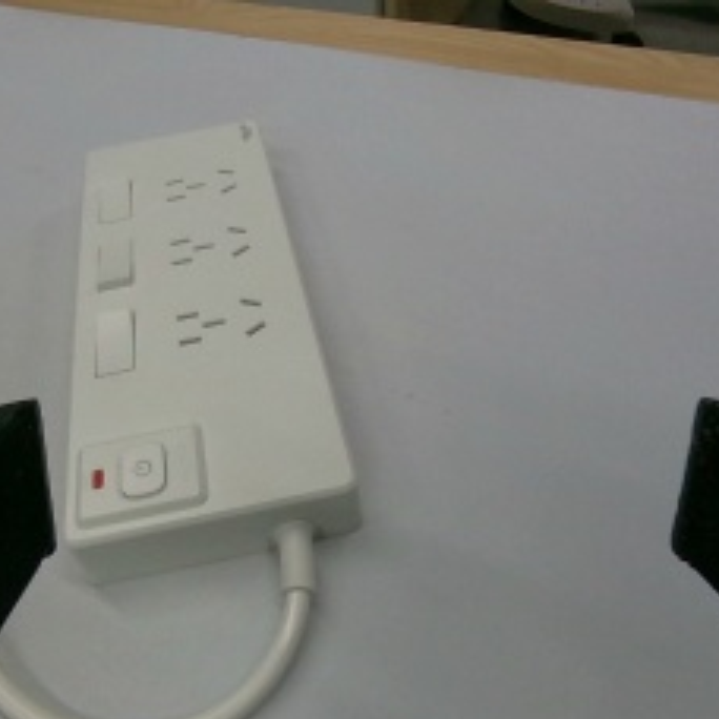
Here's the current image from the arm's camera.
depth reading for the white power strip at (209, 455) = 0.206 m
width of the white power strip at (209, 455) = 0.082 m
